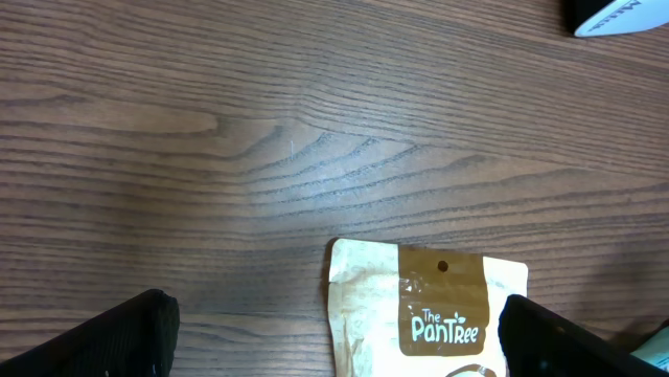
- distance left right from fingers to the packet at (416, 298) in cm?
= right by 5.1
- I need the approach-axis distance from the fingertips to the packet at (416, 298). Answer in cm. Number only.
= 9.0
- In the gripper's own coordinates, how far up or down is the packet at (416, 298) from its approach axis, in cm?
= down by 8.3
